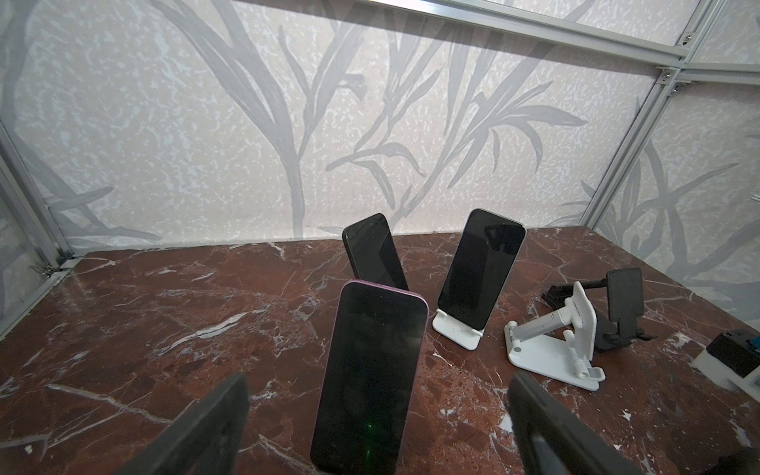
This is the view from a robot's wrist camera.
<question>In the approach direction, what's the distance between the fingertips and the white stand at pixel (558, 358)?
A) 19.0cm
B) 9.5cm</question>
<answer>A)</answer>
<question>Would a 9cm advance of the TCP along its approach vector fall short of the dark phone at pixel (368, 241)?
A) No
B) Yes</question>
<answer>B)</answer>
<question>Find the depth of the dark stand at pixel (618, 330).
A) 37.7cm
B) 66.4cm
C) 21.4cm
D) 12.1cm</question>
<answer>A)</answer>
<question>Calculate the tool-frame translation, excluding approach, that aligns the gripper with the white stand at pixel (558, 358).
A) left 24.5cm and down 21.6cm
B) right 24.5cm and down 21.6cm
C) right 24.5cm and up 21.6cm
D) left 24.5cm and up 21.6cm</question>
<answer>B)</answer>
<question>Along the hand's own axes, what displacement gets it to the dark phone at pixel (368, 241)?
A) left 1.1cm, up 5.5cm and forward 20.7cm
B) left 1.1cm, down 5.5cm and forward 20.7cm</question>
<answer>B)</answer>
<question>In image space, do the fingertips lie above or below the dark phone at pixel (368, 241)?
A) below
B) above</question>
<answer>A)</answer>
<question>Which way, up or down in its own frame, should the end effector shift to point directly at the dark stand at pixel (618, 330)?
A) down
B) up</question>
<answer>A)</answer>
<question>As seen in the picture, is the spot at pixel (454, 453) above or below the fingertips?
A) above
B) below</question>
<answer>B)</answer>
